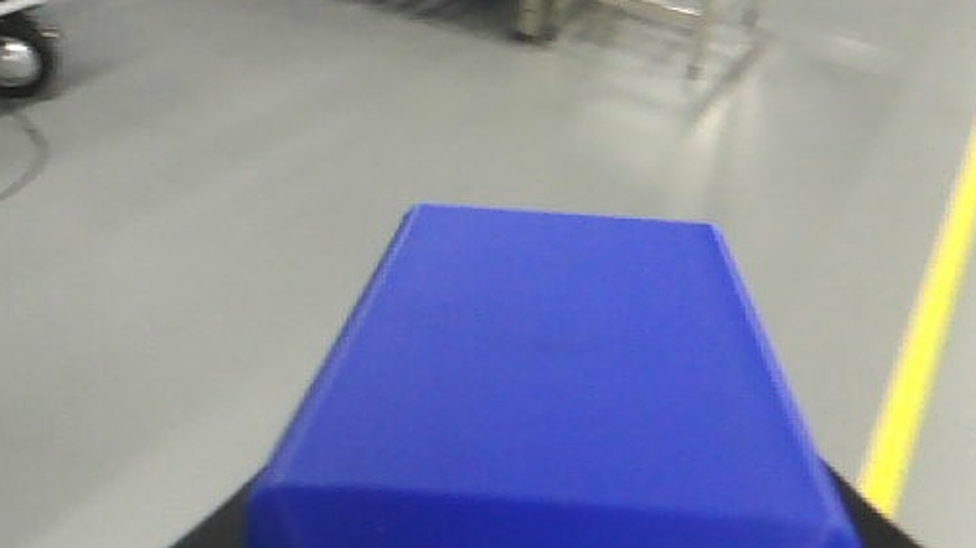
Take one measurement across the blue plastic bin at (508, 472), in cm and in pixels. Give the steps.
True size ≈ 4.8 cm
Edge pixels: (262, 472), (827, 472)
Apparent size = 827 - 262 = 565 px
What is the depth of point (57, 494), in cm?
136.3
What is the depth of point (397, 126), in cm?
238.1
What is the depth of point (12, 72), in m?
2.263
